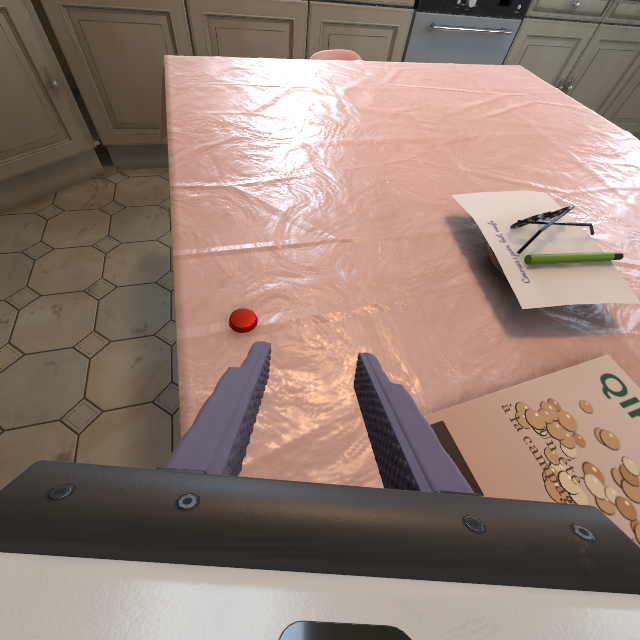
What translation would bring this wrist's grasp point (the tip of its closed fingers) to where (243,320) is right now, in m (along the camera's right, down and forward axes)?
(-0.079, -0.028, 0.146)

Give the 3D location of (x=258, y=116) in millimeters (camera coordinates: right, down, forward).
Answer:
(-123, -407, 648)

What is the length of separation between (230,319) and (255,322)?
0.027 m

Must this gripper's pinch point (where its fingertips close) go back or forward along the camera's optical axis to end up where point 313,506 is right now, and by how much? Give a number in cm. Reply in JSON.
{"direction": "back", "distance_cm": 14.0}

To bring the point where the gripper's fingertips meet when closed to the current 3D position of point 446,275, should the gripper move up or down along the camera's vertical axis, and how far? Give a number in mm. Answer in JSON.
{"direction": "up", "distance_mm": 88}

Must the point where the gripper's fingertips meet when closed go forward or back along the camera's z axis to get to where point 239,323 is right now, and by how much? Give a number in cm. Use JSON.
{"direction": "forward", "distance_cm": 14.3}

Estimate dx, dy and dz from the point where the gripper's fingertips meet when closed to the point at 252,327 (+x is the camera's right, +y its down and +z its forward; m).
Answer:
(-0.069, -0.020, 0.146)

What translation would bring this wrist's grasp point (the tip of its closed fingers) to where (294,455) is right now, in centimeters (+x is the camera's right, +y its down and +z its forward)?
(-1.8, 9.0, 7.7)

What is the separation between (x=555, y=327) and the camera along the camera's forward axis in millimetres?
402

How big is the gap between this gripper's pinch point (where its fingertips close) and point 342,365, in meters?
0.138

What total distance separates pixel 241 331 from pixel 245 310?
0.085 ft

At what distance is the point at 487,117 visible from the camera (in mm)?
765

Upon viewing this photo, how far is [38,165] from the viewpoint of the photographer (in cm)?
143.5

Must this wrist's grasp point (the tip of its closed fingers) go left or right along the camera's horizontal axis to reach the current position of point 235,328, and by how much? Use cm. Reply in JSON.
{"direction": "left", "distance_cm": 8.6}

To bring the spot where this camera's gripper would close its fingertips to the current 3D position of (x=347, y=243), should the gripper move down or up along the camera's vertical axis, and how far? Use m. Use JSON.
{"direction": "up", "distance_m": 0.135}

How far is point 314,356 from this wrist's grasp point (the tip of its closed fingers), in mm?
137

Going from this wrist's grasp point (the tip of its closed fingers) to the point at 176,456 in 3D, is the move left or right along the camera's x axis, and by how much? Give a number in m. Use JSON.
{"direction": "left", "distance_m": 0.036}

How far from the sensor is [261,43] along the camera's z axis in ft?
4.718

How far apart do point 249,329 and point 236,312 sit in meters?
0.025

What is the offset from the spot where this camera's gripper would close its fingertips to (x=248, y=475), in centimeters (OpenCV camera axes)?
(-5.5, 10.1, 6.4)
